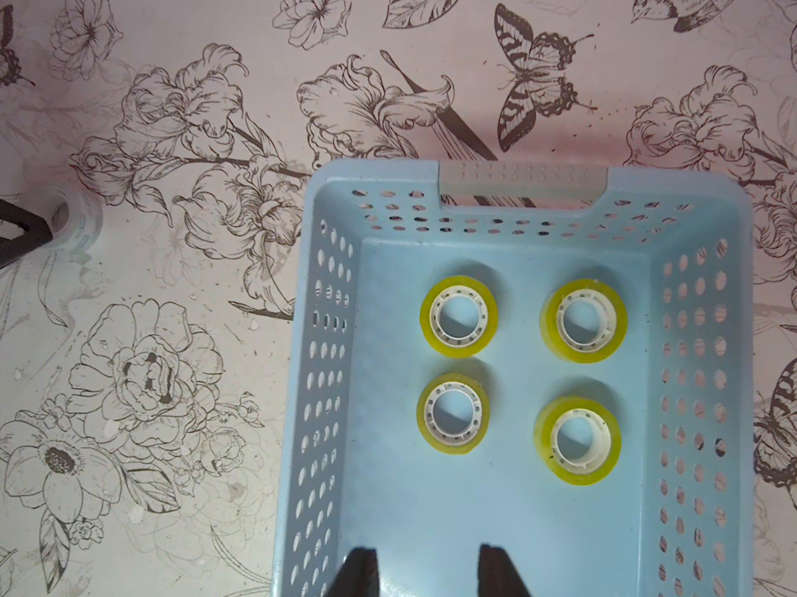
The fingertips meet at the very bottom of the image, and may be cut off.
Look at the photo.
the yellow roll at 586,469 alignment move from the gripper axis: Right 0.095 m, down 0.096 m.
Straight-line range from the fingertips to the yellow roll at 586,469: 0.191 m.
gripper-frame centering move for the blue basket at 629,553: Right 0.126 m, down 0.147 m.
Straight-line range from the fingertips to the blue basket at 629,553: 0.228 m.
